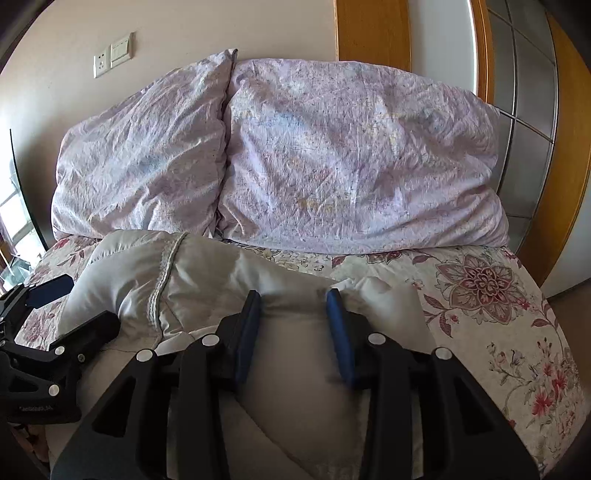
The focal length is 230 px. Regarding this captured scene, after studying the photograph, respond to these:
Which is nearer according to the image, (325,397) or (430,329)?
(325,397)

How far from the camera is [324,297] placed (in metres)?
0.122

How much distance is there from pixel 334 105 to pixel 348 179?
11.8 centimetres

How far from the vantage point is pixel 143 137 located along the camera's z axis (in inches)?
12.95

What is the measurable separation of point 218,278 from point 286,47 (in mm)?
476

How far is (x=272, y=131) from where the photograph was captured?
324mm

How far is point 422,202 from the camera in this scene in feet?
1.001

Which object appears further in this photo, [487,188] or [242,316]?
[487,188]

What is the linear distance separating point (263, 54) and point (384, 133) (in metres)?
0.309

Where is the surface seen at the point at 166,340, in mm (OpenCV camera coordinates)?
(-66, 51, 94)

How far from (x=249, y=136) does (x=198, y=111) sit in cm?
10.4

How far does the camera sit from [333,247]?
0.340 metres

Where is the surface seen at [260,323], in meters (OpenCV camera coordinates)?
(-0.018, 0.042, 0.109)

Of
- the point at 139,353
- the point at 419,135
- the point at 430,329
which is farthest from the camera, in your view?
the point at 419,135

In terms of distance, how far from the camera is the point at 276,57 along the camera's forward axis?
13.94 inches

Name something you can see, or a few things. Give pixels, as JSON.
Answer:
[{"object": "flowered bed cover", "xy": [498, 295]}]

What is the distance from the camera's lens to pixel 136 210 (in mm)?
348

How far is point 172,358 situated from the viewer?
0.223 feet
